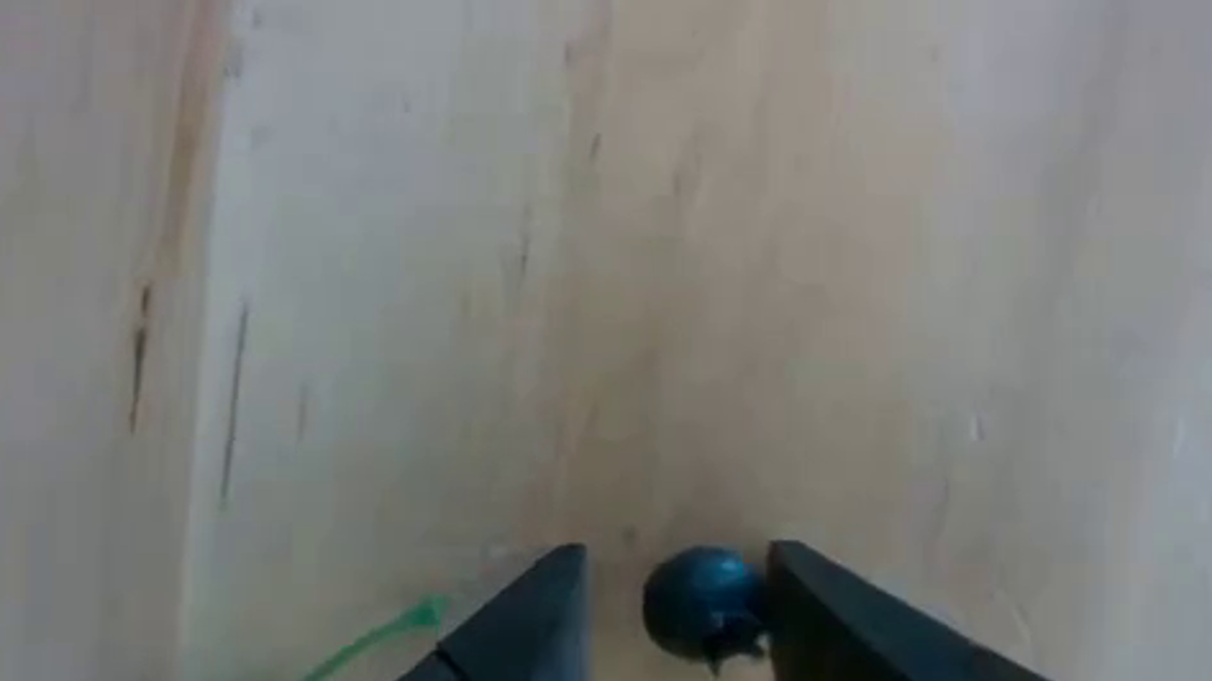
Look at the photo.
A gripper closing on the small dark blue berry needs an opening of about 16 mm.
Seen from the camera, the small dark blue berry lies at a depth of 105 mm.
